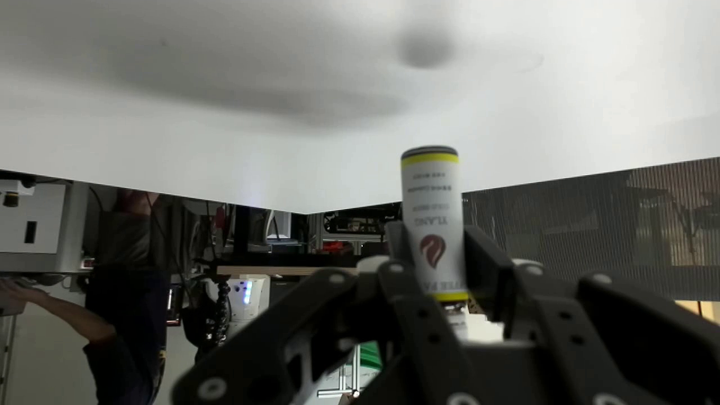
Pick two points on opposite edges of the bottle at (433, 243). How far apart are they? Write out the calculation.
True span ≈ 2.0 cm
Edge pixels: (410, 245), (463, 241)
Apparent span = √((463 - 410)² + (245 - 241)²) = 53 px
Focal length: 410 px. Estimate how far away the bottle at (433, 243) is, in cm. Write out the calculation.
Distance from the camera = focal length × true span / apparent span = 410 × 2.0 / 53 = 15.5 cm
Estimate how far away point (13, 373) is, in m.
3.37
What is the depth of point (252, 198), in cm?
41.1
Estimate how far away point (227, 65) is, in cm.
15.3
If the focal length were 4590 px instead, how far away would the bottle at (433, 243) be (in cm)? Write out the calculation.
Distance from the camera = focal length × true span / apparent span = 4590 × 2.0 / 53 = 173.2 cm
